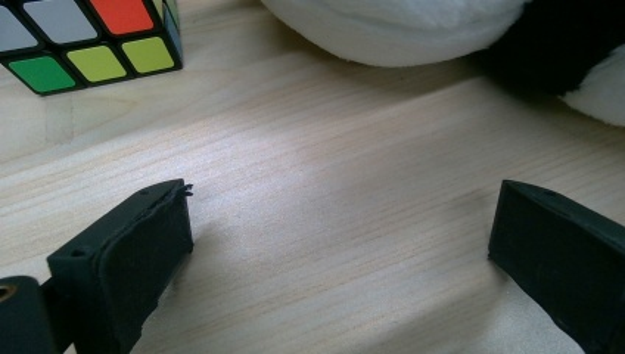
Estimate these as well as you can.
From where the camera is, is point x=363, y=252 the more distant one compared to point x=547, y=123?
No.
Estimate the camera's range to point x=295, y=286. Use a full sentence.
The depth of point x=295, y=286 is 3.7 inches.
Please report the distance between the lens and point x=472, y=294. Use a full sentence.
In this image, the depth of point x=472, y=294 is roughly 3.7 inches.
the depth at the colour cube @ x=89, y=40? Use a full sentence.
Along the camera's viewing axis, the colour cube @ x=89, y=40 is 4.2 inches out.
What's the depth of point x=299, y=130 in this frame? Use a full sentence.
In this image, the depth of point x=299, y=130 is roughly 4.6 inches.
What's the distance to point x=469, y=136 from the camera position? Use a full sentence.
From the viewpoint of this photo, point x=469, y=136 is 4.6 inches away.
